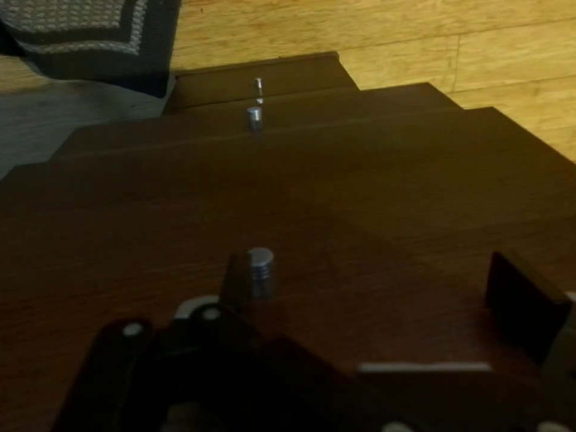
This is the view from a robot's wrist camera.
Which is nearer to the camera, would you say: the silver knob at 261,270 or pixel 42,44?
silver knob at 261,270
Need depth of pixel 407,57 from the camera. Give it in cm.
104.1
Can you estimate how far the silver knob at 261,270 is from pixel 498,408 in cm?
11.7
